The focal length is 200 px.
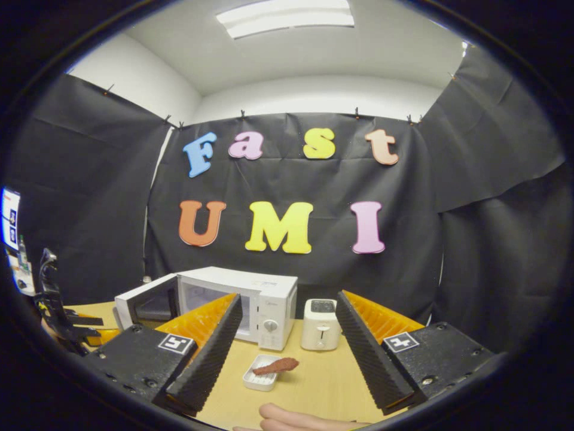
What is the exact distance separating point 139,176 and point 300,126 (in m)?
1.193

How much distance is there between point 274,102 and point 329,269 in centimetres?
165.6

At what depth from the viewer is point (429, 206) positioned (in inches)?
33.57

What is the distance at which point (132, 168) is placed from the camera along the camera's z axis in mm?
996

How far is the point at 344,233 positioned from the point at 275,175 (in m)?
0.541

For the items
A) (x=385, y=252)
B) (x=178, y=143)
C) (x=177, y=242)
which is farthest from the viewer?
(x=178, y=143)

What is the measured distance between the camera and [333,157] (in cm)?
106.2

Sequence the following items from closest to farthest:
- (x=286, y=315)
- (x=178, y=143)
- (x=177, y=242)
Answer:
(x=286, y=315) < (x=177, y=242) < (x=178, y=143)

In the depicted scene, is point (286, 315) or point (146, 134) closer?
point (286, 315)

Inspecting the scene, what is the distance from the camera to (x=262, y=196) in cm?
107.8

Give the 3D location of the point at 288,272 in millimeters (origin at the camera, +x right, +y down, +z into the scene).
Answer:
(9, 330, 944)

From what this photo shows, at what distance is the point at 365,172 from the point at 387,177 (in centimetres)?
13.0

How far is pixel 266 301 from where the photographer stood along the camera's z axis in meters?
0.497

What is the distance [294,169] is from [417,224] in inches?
30.66

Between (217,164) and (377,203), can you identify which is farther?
(217,164)

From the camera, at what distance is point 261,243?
1.009 meters

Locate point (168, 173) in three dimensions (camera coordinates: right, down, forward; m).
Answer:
(-0.802, -0.331, 1.084)

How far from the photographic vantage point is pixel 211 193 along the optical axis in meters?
1.093

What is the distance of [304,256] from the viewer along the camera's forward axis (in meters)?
0.951

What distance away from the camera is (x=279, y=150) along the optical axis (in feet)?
3.717

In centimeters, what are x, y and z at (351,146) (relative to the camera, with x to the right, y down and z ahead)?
(39.8, -48.4, 106.0)

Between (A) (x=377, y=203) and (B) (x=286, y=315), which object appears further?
(A) (x=377, y=203)

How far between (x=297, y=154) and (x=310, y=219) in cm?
46.5
